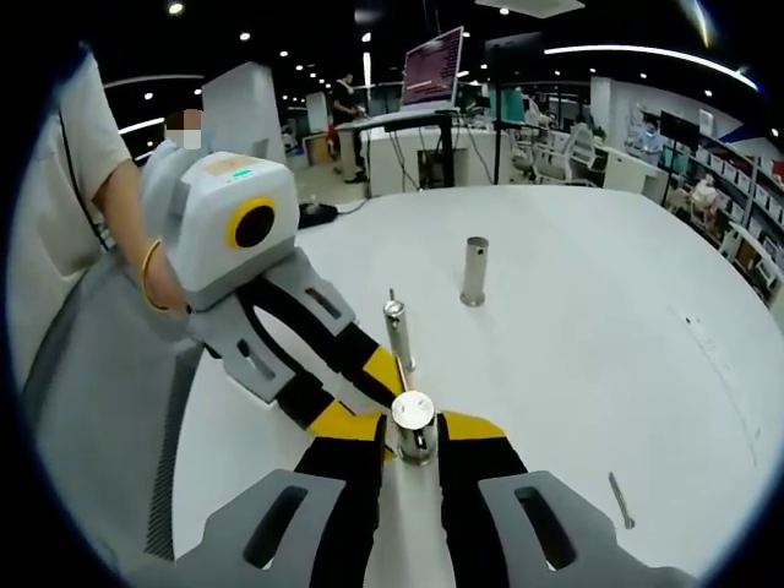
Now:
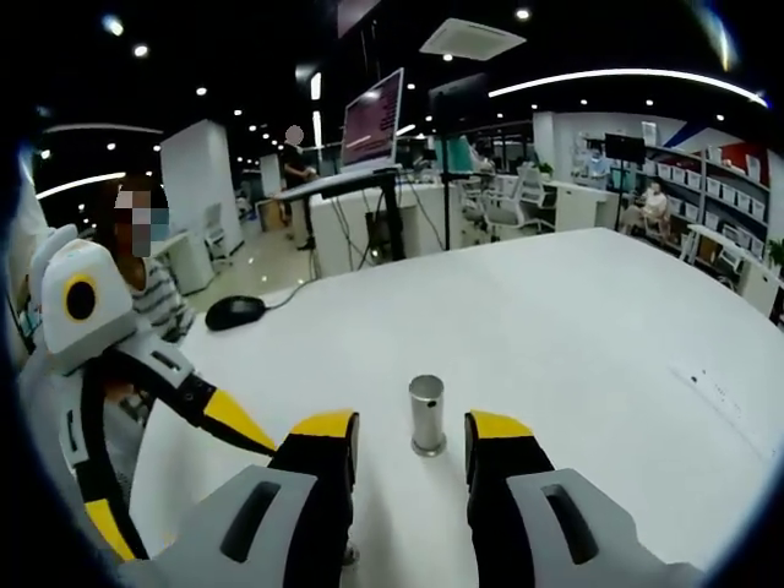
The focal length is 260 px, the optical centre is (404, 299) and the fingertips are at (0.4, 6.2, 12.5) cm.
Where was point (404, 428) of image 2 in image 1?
[455, 290]
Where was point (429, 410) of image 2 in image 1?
[478, 258]
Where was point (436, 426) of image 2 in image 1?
[479, 280]
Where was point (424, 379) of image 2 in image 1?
[476, 239]
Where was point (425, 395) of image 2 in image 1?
[476, 245]
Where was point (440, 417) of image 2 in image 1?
[483, 272]
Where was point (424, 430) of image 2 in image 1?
[471, 282]
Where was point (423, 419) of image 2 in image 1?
[472, 270]
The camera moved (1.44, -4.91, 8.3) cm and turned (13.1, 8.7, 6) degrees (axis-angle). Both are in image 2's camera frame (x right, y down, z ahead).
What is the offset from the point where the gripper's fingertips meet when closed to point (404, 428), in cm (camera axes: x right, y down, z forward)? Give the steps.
Match in image 1: (455, 290)
Lens distortion: too large to triangulate
Depth ~ 18.0 cm
Right of the camera ~ 0.0 cm
Down from the camera ~ 9.7 cm
From the fingertips = (right, down, depth) - fingertips = (0.0, 9.7, 18.0) - (0.4, 6.2, 12.5) = (-0.4, 3.5, 5.5) cm
Between the fingers? no
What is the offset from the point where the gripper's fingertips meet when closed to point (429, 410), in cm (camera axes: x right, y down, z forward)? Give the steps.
Match in image 1: (478, 258)
Lens distortion: too large to triangulate
Depth ~ 13.1 cm
Right of the camera ~ 1.4 cm
Down from the camera ~ 6.0 cm
From the fingertips = (right, down, depth) - fingertips = (1.4, 6.0, 13.1) - (0.4, 6.2, 12.5) = (1.0, -0.2, 0.6) cm
Between the fingers? maybe
